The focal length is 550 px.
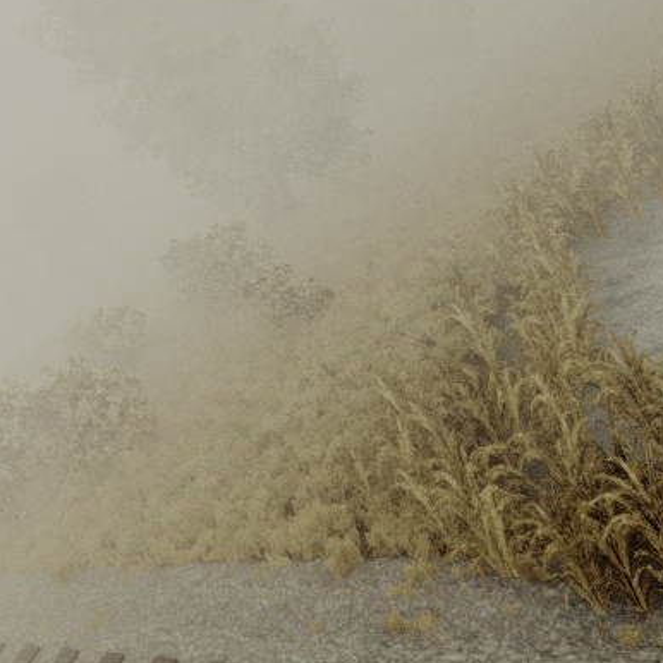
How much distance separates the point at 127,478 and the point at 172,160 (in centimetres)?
1947

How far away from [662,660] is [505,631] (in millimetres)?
1316

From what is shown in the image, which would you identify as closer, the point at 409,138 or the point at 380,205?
the point at 380,205

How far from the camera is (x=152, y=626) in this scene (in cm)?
834

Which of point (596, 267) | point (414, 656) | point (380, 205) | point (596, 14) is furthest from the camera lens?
point (596, 14)

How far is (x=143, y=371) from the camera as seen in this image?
18.9 m

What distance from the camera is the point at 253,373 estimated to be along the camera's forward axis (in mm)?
14820

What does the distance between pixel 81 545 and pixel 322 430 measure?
553cm

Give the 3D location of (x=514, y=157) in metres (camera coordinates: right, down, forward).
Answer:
(5.82, -5.74, 18.17)

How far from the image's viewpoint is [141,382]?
17735 millimetres

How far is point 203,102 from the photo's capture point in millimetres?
22265

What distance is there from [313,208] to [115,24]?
1296 centimetres

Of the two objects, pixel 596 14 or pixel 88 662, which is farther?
pixel 596 14

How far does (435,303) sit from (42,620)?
33.6 ft

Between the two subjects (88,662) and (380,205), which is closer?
(88,662)

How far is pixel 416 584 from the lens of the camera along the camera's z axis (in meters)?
7.01

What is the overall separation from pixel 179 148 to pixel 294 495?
23729 mm

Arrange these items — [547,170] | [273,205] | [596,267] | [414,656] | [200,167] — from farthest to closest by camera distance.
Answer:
1. [273,205]
2. [200,167]
3. [547,170]
4. [596,267]
5. [414,656]

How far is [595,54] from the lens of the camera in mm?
24765

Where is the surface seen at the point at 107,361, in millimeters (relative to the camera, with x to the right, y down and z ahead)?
(-8907, 1146, 21038)

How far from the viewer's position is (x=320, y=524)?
8.84 m
